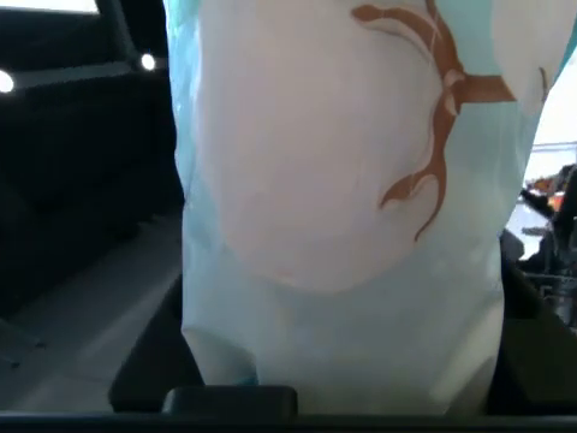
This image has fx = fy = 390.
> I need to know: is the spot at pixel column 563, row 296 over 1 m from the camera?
no
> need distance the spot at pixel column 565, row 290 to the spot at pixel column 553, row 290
roughly 0.015 m
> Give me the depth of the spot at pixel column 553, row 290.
roughly 0.534 m
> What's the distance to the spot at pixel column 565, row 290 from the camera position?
roughly 0.522 m
